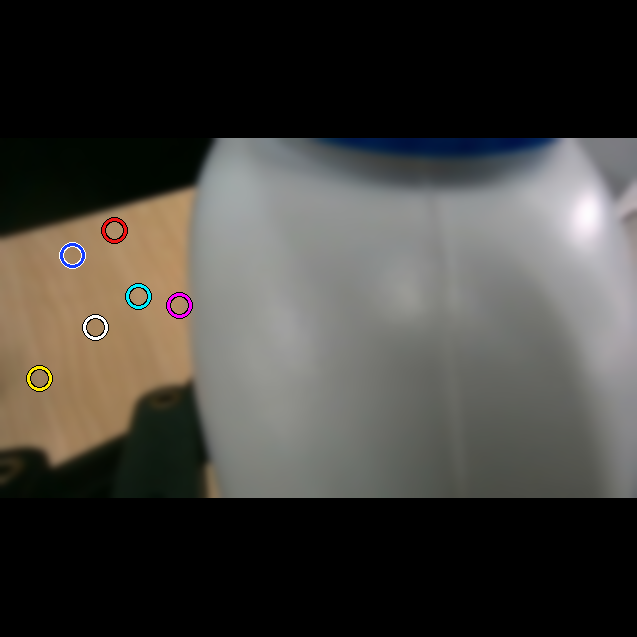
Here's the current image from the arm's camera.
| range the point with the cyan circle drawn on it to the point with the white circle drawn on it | 0.048 metres |
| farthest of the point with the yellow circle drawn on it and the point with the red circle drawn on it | the point with the red circle drawn on it |
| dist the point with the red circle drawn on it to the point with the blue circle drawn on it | 0.055 metres |
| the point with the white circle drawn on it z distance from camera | 0.298 metres |
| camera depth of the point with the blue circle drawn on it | 0.355 metres |
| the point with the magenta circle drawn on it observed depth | 0.316 metres |
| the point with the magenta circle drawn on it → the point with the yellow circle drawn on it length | 0.124 metres |
